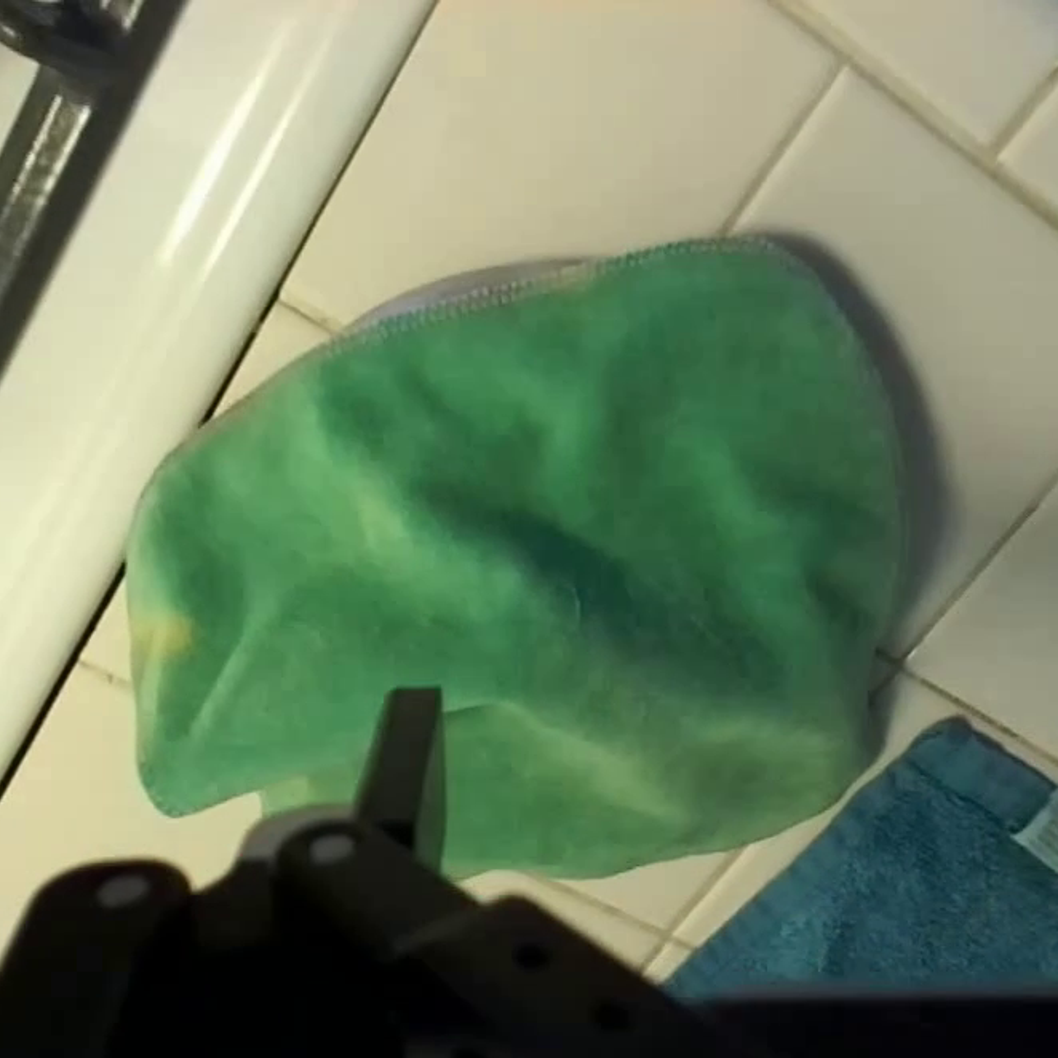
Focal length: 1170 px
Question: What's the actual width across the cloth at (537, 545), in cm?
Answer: 20.8 centimeters

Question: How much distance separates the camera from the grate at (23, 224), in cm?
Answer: 26.8 centimeters

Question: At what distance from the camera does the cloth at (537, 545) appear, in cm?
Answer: 25.4 centimeters

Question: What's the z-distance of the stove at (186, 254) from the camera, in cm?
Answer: 27.5 centimeters

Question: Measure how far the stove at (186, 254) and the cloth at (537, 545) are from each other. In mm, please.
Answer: 110 millimeters

